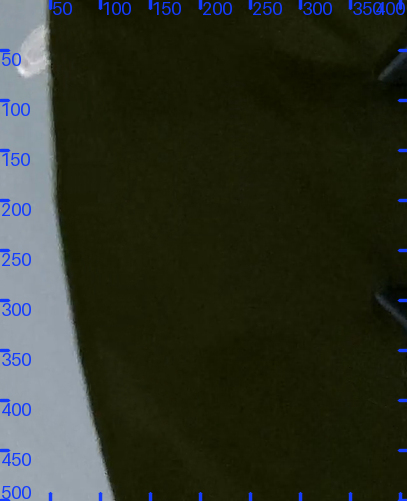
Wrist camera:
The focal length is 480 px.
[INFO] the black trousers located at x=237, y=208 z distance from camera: 7.1 inches
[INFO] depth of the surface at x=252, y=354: 7.2 inches
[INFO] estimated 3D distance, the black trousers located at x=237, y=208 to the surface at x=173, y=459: 4.7 inches
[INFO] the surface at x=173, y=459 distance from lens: 8.2 inches
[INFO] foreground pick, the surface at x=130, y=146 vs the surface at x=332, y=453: the surface at x=332, y=453
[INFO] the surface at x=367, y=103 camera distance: 5.9 inches
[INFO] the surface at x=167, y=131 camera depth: 7.7 inches
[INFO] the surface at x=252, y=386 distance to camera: 7.2 inches
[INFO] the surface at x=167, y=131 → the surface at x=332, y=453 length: 5.8 inches
